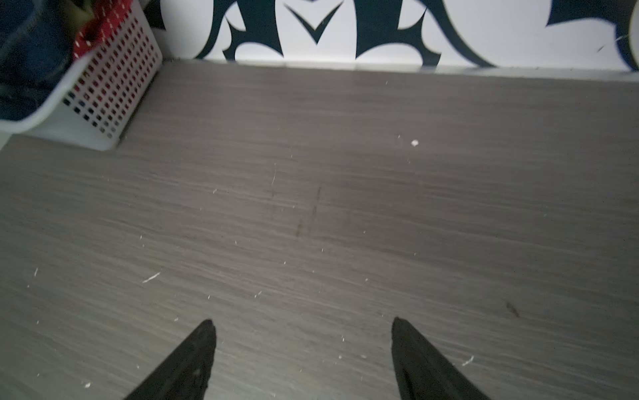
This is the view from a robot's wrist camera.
> Fingertips to the basket seen at (83, 115), what's the distance in inches?
15.3
